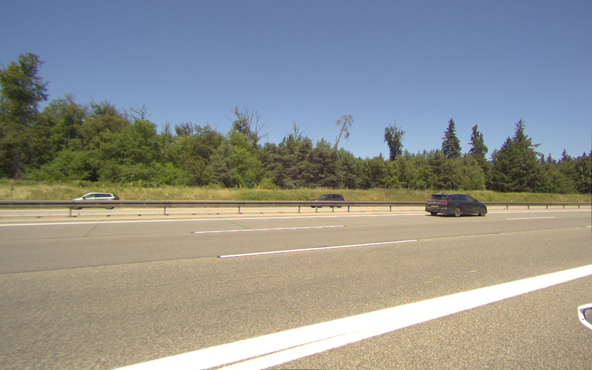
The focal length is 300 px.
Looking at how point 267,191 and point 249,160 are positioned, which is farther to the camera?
point 249,160

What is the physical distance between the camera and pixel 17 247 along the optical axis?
6610mm

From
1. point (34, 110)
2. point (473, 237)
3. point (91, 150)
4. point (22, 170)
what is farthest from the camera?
point (34, 110)

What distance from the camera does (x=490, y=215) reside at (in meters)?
17.9

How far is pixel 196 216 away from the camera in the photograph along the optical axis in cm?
1350

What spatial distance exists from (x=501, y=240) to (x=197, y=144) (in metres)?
68.4

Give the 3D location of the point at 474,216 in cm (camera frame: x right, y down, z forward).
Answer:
(987, 159, 1703)

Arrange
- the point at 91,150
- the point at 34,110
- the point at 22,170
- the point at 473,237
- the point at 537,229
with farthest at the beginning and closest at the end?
the point at 34,110 > the point at 91,150 > the point at 22,170 > the point at 537,229 > the point at 473,237

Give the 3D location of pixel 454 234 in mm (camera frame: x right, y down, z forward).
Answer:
(5216, 1512, 10118)

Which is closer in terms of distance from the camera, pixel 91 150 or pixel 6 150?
pixel 6 150

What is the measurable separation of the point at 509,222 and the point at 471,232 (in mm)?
5275

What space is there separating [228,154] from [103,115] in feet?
83.6

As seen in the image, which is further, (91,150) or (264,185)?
(91,150)

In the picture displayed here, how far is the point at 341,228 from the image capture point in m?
11.0

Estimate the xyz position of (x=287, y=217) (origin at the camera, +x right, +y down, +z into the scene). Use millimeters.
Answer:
(-486, 1353, 14220)

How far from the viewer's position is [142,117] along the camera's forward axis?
66110 mm

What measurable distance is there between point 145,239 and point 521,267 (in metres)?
8.58

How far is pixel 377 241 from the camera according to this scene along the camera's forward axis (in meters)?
8.48

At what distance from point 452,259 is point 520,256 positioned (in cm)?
202

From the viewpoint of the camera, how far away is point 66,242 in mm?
7321

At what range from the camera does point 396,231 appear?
10483mm

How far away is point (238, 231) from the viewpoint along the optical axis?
9.74m

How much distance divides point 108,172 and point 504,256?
58265 millimetres
